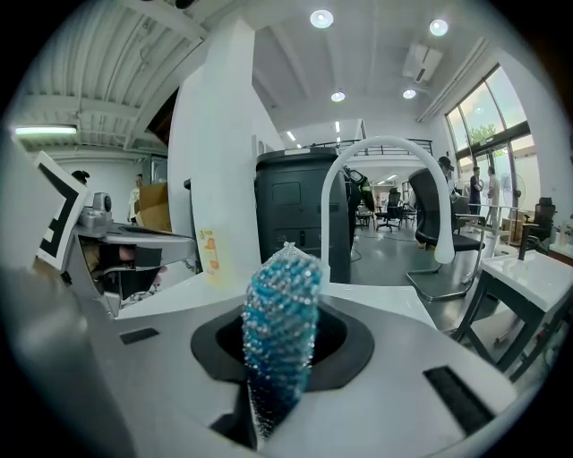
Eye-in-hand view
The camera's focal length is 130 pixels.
point column 377, row 172 distance from viewpoint ... 162.9 inches
closer: point column 398, row 173 or point column 379, row 294 ... Point column 379, row 294
viewer distance to point column 263, row 194 ... 29.3 inches
point column 279, row 158 range from camera ... 26.1 inches
depth to point column 174, row 307 ... 12.0 inches
measured depth of point column 339, row 291 ... 12.8 inches
